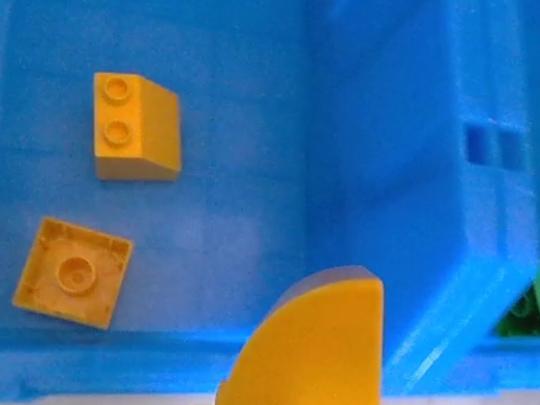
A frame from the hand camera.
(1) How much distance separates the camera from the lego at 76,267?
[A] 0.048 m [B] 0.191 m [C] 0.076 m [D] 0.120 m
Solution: B
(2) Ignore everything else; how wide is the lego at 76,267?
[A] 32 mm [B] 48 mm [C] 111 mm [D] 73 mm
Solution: A
